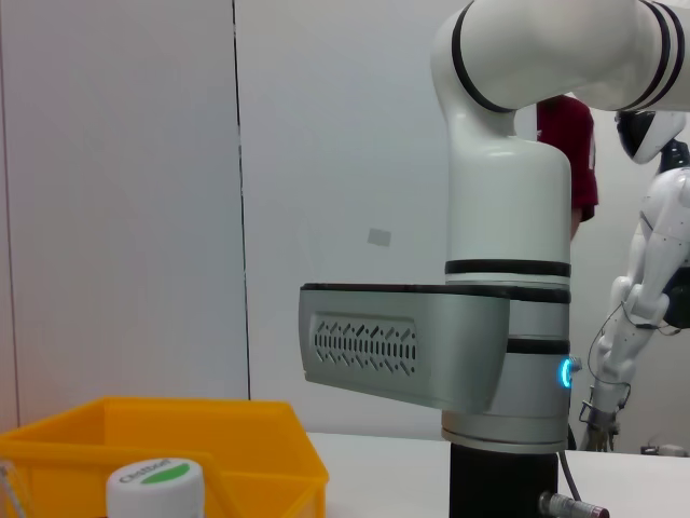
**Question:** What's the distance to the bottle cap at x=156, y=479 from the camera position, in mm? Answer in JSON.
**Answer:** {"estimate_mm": 220}

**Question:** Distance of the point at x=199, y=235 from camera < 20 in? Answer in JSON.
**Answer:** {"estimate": false}

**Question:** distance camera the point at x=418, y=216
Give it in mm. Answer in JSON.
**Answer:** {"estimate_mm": 860}

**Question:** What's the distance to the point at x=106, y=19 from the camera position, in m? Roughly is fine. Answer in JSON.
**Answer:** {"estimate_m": 0.68}

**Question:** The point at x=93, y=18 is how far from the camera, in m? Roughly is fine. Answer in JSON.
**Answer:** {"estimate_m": 0.66}

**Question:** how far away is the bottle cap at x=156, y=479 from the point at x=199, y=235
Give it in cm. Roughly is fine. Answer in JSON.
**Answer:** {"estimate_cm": 63}

